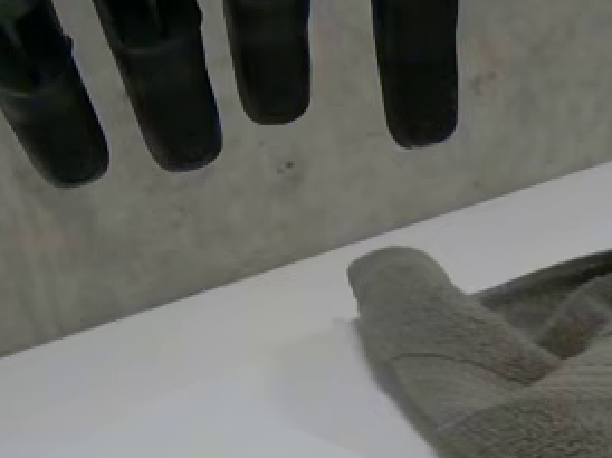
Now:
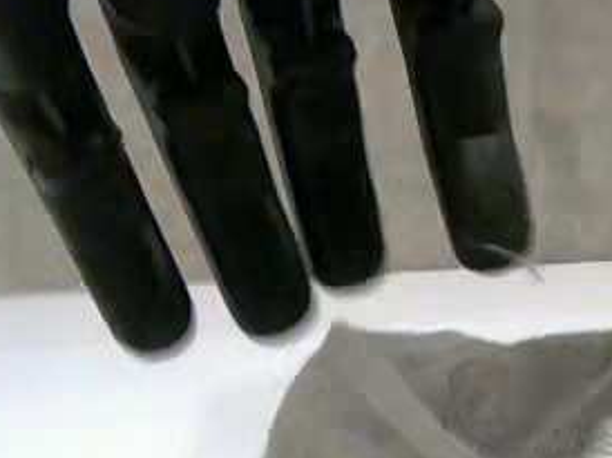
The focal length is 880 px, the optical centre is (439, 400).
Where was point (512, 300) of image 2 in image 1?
[28, 406]
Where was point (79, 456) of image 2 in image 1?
out of view
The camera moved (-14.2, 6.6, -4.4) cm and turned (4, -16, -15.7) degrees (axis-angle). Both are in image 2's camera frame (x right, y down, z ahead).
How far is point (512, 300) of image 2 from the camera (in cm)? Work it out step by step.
Same point in image 1: (28, 406)
Lens distortion: small
With the camera's turn undone = (28, 406) rotated by (-4, 16, 15.7) degrees = (301, 394)
Shift in x = 301 - 512 = -211 px
Pixels from centre = 301 - 439 = -138 px
Depth = (focal length · move right - pixels from centre · move ahead) / shift = (880 · (-14.2) - (-138) · (-4.4)) / (-211) = (-12496 - 607.2) / (-211) = -13103.2 / (-211) = 62.1 cm
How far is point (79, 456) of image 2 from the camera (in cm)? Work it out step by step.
Same point in image 1: out of view, so can't triangulate
Depth ≈ 36.7 cm
